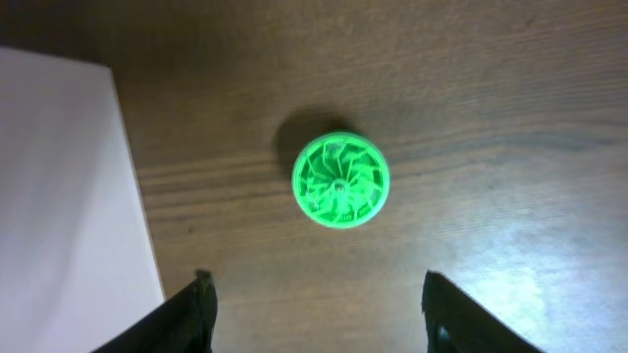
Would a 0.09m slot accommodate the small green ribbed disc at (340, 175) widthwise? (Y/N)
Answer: Y
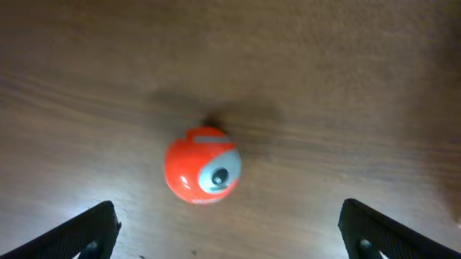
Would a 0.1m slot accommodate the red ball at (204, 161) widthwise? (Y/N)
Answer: Y
